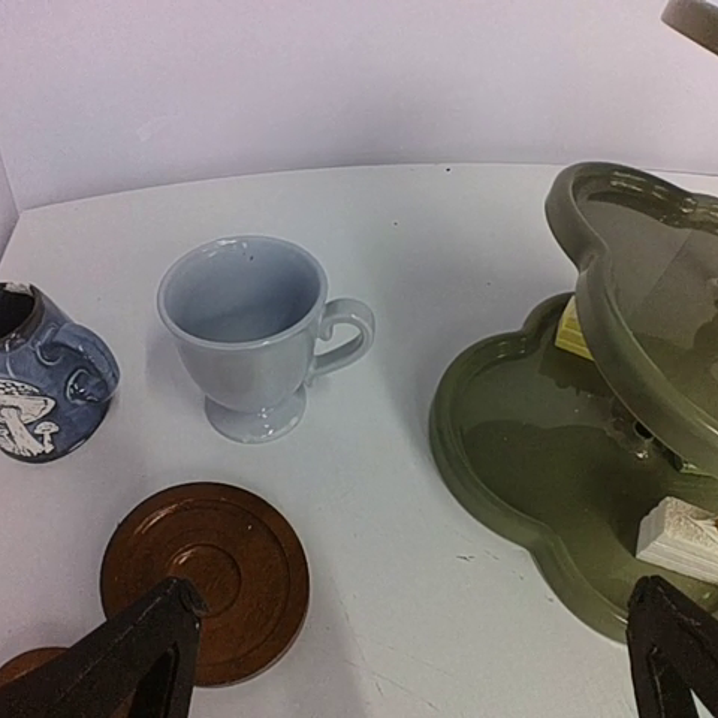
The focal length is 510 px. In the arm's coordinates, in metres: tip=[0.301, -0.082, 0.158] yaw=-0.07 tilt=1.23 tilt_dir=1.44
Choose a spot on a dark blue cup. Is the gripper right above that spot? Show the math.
Dark blue cup: at (44, 374)
Spot straight below the gripper: (365, 693)
Offset right in the picture ≈ -0.191 m
Offset up in the picture ≈ 0.123 m
Picture right, in the arm's axes = (cos(yaw), sin(yaw)) = (cos(-0.07), sin(-0.07)) = (0.998, -0.070)
Picture up, in the arm's axes = (-sin(yaw), cos(yaw)) = (0.070, 0.998)
Move = offset right × picture right + offset up × picture up = -0.191 × (0.998, -0.070) + 0.123 × (0.070, 0.998) = (-0.182, 0.136) m
Target = tip + move = (0.301, -0.082) + (-0.182, 0.136) = (0.119, 0.054) m
Distance to move = √((-0.182)² + 0.136²) = 0.227 m
Lined up (within 0.02 m)? 0.227 ≥ 0.02, so no
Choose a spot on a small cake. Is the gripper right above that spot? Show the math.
Small cake: at (685, 539)
Spot straight below the gripper: (365, 693)
Offset right in the picture ≈ 0.169 m
Offset up in the picture ≈ 0.069 m
Picture right, in the arm's axes = (cos(yaw), sin(yaw)) = (cos(-0.07), sin(-0.07)) = (0.998, -0.070)
Picture up, in the arm's axes = (-sin(yaw), cos(yaw)) = (0.070, 0.998)
Move = offset right × picture right + offset up × picture up = 0.169 × (0.998, -0.070) + 0.069 × (0.070, 0.998) = (0.173, 0.057) m
Target = tip + move = (0.301, -0.082) + (0.173, 0.057) = (0.474, -0.025) m
Distance to move = √(0.173² + 0.057²) = 0.182 m
Lined up (within 0.02 m)? 0.182 ≥ 0.02, so no
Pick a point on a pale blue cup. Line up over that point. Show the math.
Pale blue cup: at (246, 310)
Spot straight below the gripper: (365, 693)
Offset right in the picture ≈ -0.086 m
Offset up in the picture ≈ 0.192 m
Picture right, in the arm's axes = (cos(yaw), sin(yaw)) = (cos(-0.07), sin(-0.07)) = (0.998, -0.070)
Picture up, in the arm's axes = (-sin(yaw), cos(yaw)) = (0.070, 0.998)
Move = offset right × picture right + offset up × picture up = -0.086 × (0.998, -0.070) + 0.192 × (0.070, 0.998) = (-0.072, 0.198) m
Target = tip + move = (0.301, -0.082) + (-0.072, 0.198) = (0.229, 0.116) m
Distance to move = √((-0.072)² + 0.198²) = 0.211 m
Already lined up (within 0.02 m)? 0.211 ≥ 0.02, so no
